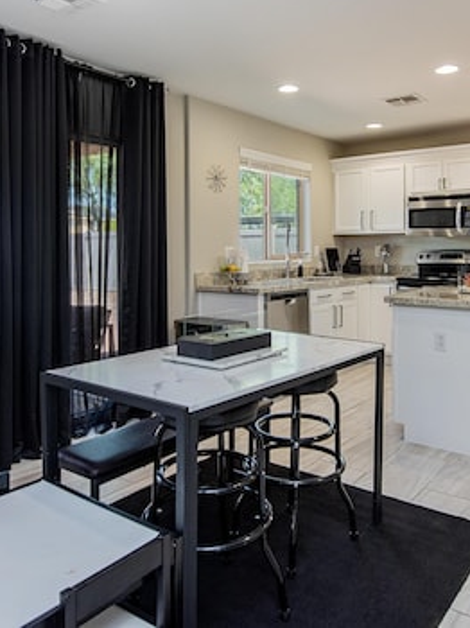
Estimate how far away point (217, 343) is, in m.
2.21
